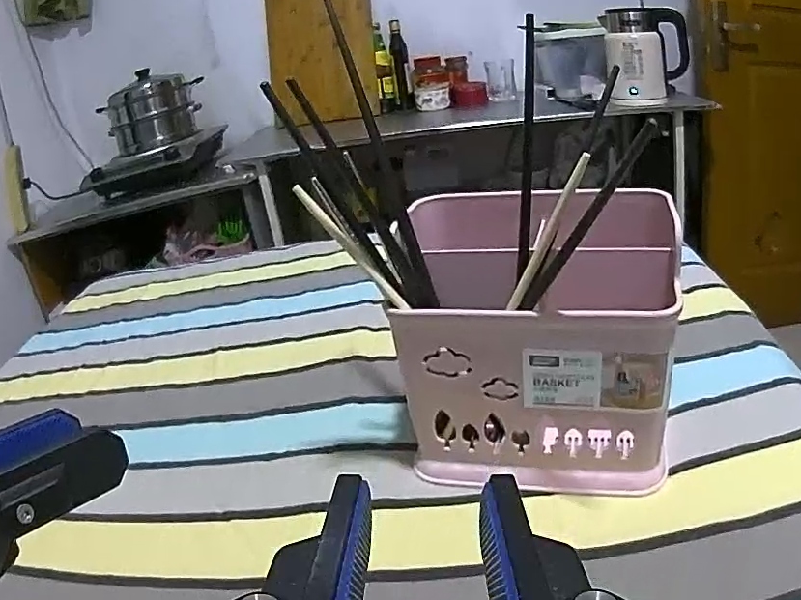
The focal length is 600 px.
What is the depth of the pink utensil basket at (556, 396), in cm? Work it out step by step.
True size ≈ 13.7 cm
Opposite edges: (394, 341), (673, 341)
Size in the image = 673 − 394 = 279 px
Distance = focal length × true size / size in the image = 600 × 13.7 / 279 = 29.5 cm
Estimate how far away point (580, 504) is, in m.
0.302
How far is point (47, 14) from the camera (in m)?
1.366
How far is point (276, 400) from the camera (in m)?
0.436
